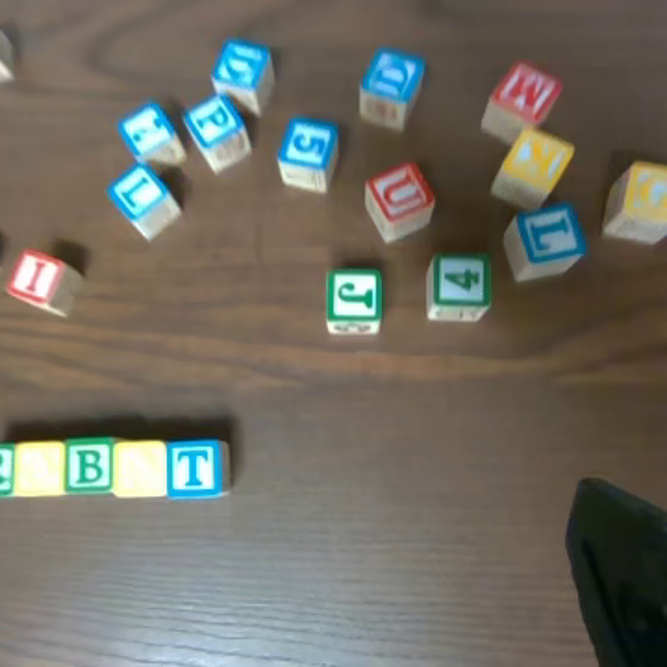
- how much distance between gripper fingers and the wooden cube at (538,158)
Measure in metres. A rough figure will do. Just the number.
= 0.32
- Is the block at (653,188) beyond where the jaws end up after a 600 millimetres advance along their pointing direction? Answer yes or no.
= No.
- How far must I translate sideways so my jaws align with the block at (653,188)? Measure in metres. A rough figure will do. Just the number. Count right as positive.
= 0.22
